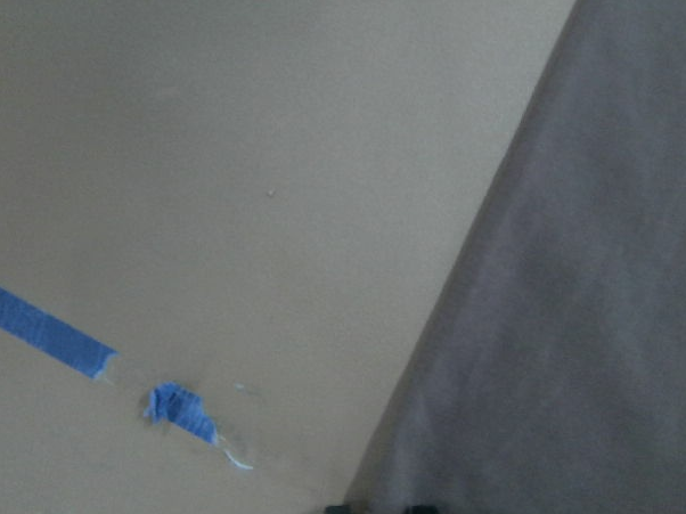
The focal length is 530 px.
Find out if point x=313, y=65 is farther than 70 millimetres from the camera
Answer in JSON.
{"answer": true}
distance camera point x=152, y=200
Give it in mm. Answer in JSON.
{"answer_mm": 157}
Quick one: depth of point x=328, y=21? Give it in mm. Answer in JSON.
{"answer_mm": 162}
